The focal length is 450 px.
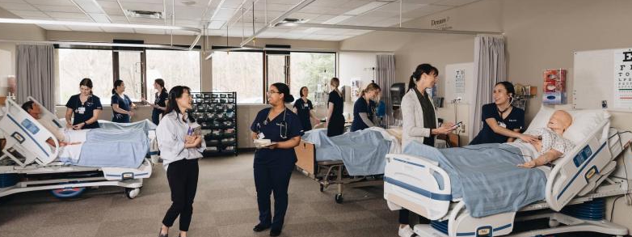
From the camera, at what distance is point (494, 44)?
5351mm

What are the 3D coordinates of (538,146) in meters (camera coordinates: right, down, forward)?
(1.92, 0.24, 3.88)

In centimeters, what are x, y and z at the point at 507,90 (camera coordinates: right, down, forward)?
(181, -27, 426)

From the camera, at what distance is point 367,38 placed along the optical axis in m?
9.17

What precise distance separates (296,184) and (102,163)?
253 centimetres

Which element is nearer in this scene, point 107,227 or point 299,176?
point 107,227

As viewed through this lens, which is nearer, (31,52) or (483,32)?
(483,32)

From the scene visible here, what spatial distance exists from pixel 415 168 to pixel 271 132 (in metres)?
1.26

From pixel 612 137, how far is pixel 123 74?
28.7 ft

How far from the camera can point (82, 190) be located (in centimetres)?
550

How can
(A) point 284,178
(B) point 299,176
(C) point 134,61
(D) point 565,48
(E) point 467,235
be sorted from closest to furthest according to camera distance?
(E) point 467,235
(A) point 284,178
(D) point 565,48
(B) point 299,176
(C) point 134,61

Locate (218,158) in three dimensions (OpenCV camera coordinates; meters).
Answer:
(-1.94, 0.80, 8.98)

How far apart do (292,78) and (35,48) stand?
211 inches

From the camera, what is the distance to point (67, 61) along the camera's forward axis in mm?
9260

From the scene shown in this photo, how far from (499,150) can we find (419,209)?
957 millimetres

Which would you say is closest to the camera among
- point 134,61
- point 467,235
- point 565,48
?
point 467,235

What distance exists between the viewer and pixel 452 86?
6.64m

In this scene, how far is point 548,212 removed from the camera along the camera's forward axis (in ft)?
13.6

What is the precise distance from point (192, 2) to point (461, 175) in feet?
14.8

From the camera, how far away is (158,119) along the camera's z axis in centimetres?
785

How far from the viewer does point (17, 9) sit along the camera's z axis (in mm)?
6655

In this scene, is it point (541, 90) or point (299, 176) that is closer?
point (541, 90)

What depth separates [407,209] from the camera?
11.7 feet
